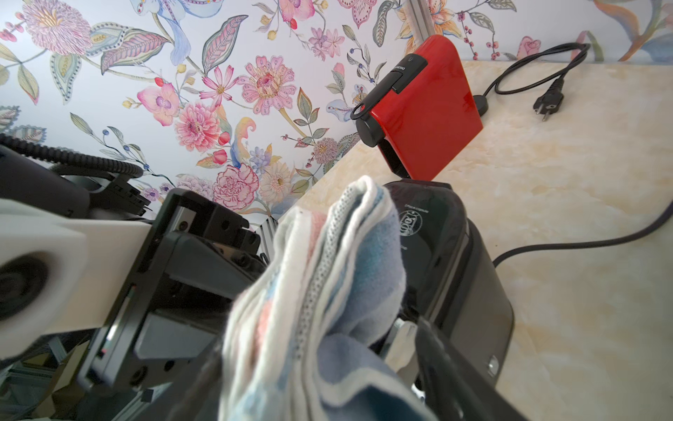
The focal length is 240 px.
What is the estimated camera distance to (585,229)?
12.04 inches

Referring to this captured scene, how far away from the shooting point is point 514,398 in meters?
0.26

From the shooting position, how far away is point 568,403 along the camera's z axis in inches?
9.48

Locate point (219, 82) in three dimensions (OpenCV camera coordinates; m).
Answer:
(-0.282, -0.287, 0.610)

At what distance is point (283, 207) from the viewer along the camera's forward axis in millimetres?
836

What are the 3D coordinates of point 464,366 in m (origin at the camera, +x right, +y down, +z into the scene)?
(0.040, 0.046, 0.070)

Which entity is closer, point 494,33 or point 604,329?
point 604,329

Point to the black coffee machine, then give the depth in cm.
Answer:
(455,255), 16.7 cm

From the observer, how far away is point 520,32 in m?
0.52

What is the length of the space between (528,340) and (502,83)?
503 mm

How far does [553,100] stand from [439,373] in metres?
0.52

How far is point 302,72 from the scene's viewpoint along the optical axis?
0.67 metres

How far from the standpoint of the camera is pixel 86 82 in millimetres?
519

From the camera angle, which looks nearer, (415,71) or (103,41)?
(415,71)

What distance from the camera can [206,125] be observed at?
0.64 meters

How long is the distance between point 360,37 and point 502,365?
2.484ft

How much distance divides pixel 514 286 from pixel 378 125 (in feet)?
1.00

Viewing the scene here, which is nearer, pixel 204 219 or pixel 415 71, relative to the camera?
pixel 204 219
